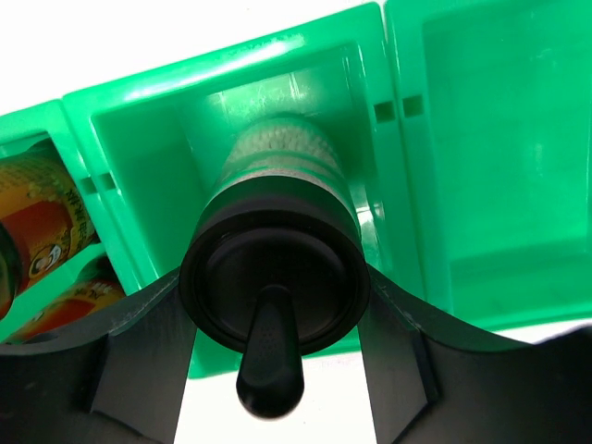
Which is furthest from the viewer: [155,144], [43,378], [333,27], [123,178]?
[155,144]

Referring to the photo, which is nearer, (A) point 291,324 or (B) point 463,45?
(A) point 291,324

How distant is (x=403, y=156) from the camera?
0.428ft

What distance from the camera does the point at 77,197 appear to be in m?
0.174

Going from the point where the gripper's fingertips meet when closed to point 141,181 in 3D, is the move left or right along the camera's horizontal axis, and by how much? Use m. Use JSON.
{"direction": "left", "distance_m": 0.061}

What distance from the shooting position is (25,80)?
8.27 inches

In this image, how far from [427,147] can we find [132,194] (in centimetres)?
11.8

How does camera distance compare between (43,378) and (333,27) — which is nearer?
(43,378)

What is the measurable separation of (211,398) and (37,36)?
10.94 inches

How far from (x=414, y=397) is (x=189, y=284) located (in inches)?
2.77

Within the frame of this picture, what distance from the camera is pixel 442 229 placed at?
5.51 inches

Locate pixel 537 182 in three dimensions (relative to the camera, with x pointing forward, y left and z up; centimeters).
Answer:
(20.3, -13.9, 2.6)

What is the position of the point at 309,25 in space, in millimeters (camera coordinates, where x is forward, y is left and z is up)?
(117, -5, 66)

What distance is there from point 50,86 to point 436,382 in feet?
0.817

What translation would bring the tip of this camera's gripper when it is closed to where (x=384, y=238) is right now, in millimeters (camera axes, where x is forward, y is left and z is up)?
(3, -44, 13)

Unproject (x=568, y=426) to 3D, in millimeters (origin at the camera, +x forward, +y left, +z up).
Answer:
(38, -29, -21)

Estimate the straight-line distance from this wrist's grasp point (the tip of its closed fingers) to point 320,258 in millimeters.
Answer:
47

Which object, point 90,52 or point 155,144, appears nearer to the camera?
point 155,144

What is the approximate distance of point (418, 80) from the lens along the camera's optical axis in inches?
4.69

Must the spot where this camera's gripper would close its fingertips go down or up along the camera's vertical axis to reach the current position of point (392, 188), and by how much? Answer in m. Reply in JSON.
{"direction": "up", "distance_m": 0.032}

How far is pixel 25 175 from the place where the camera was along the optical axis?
0.158 m

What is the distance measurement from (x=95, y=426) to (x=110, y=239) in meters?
0.100

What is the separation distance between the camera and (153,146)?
171 mm

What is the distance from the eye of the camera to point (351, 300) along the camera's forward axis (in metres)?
0.112

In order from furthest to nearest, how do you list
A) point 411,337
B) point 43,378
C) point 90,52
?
point 90,52, point 411,337, point 43,378

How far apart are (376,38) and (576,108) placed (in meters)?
0.140

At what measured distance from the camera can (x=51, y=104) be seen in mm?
135
